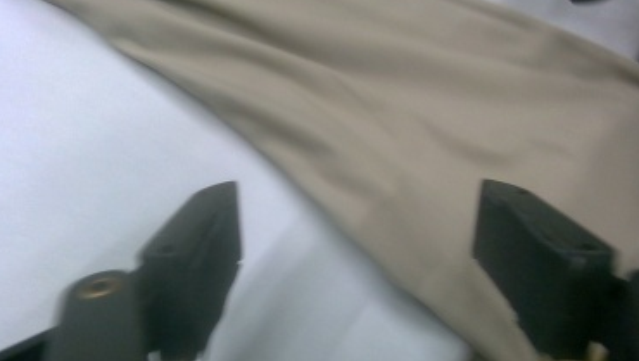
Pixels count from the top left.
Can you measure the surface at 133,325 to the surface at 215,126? 11 cm
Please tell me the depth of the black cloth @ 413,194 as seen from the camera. not in frame
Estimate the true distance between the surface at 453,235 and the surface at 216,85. 12 cm
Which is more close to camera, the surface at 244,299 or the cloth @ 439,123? the surface at 244,299
